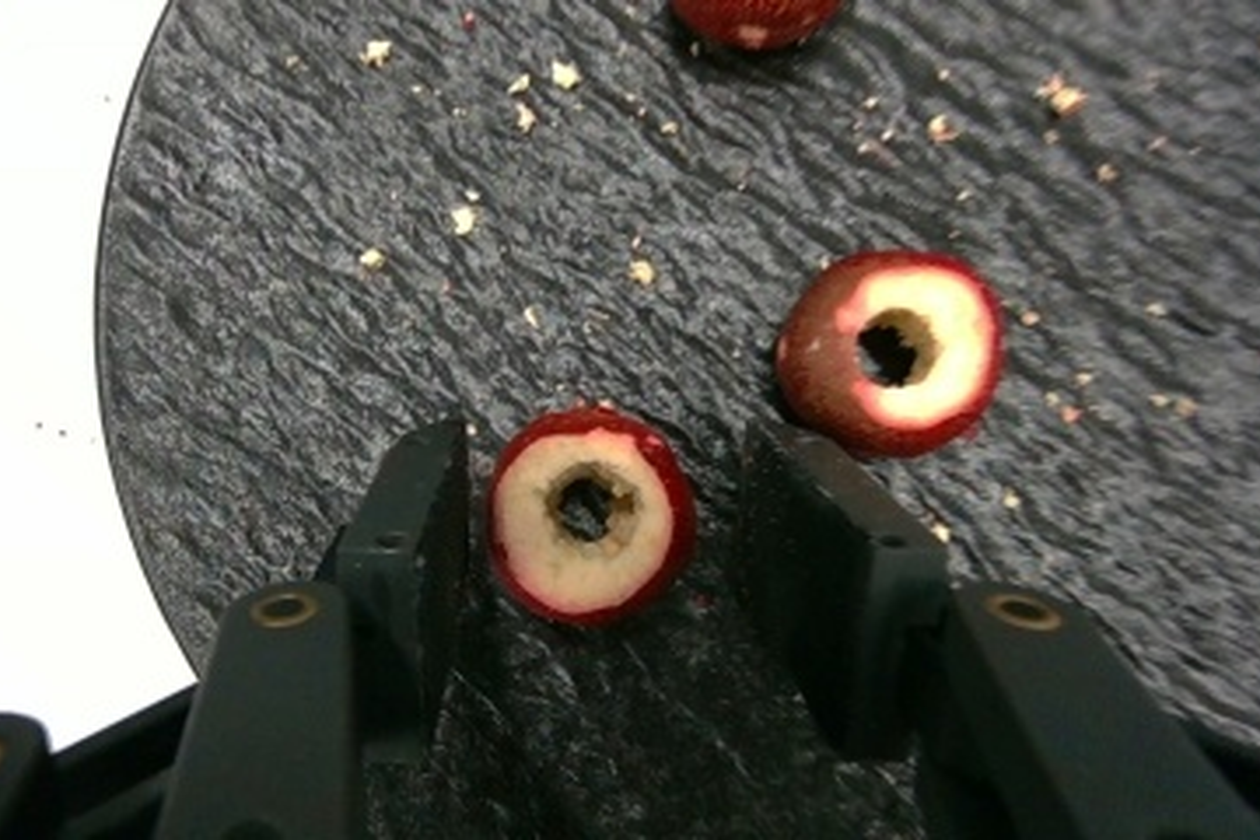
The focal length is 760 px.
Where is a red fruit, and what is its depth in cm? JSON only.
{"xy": [589, 495], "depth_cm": 11.2}
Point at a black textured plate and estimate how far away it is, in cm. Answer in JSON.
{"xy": [729, 166], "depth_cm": 12.3}
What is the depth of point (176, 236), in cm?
12.5
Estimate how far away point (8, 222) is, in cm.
15.3
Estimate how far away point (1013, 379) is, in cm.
11.4
